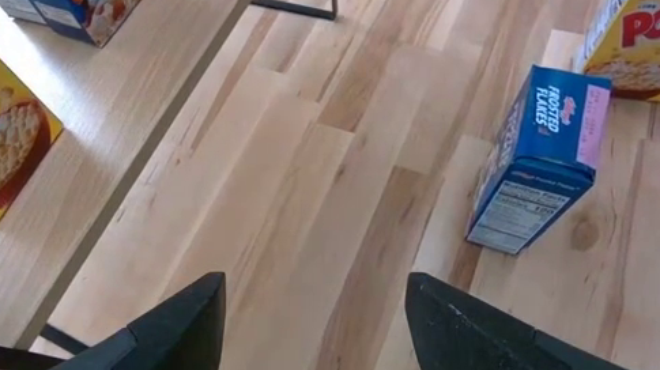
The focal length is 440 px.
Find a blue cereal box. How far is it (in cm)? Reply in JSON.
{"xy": [540, 167], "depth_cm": 23.4}
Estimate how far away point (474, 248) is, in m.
0.344
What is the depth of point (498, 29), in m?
0.428
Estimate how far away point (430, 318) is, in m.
0.092
